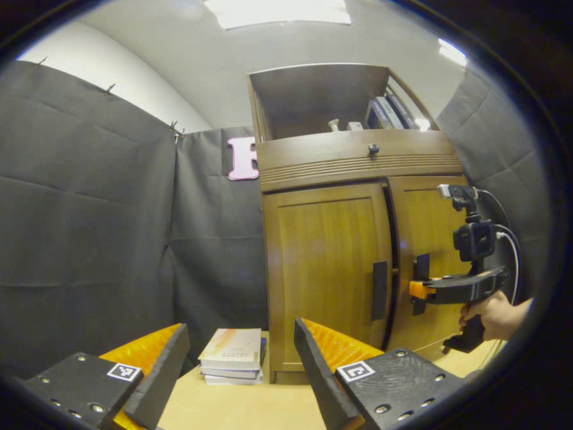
- Of the cabinet at pixel (344, 246) and the spot at (157, 121), which lies nearer to the camera?
- the cabinet at pixel (344, 246)
- Range to the spot at (279, 159)?
- 19.0 inches
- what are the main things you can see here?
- wooden cabinet, stacked books, pink letter, dark curtains, two grippers, a hand
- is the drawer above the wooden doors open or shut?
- the drawer looks shut.
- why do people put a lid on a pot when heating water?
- it keeps the heat in so the water boils faster.
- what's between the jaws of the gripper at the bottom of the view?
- nothing, they're empty
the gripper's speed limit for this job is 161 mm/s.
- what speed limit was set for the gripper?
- 161 mm/s
